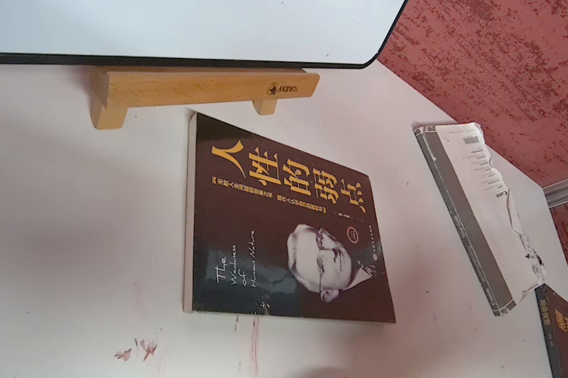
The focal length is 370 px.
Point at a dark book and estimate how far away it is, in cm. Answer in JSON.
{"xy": [283, 253], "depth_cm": 29.3}
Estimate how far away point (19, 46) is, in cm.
18.2
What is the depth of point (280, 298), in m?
0.277
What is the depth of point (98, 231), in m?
0.231
